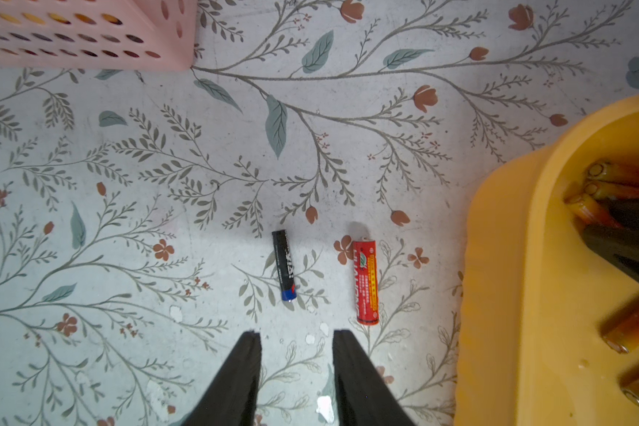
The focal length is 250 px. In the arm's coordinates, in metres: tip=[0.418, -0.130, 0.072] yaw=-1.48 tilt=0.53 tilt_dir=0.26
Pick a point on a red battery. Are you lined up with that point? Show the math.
Red battery: pixel (365, 247)
Going straight down, the gripper lands at: (314, 289)
Error right in the picture ≈ 0.032 m
Error up in the picture ≈ 0.028 m
Picture right, in the arm's axes = (cos(yaw), sin(yaw)) = (cos(-1.48), sin(-1.48)) = (0.091, -0.996)
Picture up, in the arm's axes = (-sin(yaw), cos(yaw)) = (0.996, 0.091)
Move = error right × picture right + error up × picture up = 0.032 × (0.091, -0.996) + 0.028 × (0.996, 0.091) = (0.031, -0.029) m
Goal = tip + move = (0.418, -0.130) + (0.031, -0.029) = (0.449, -0.159) m
Length of the move = √(0.031² + (-0.029)²) = 0.042 m
Lined up (within 0.02 m)? 0.042 ≥ 0.02, so no
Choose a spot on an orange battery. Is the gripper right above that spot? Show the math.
Orange battery: pixel (581, 204)
Going straight down, the gripper lands at: (314, 289)
Error right in the picture ≈ 0.156 m
Error up in the picture ≈ 0.053 m
Picture right, in the arm's axes = (cos(yaw), sin(yaw)) = (cos(-1.48), sin(-1.48)) = (0.091, -0.996)
Picture up, in the arm's axes = (-sin(yaw), cos(yaw)) = (0.996, 0.091)
Move = error right × picture right + error up × picture up = 0.156 × (0.091, -0.996) + 0.053 × (0.996, 0.091) = (0.067, -0.151) m
Goal = tip + move = (0.418, -0.130) + (0.067, -0.151) = (0.485, -0.281) m
Length of the move = √(0.067² + (-0.151)²) = 0.165 m
Lined up (within 0.02 m)? 0.165 ≥ 0.02, so no
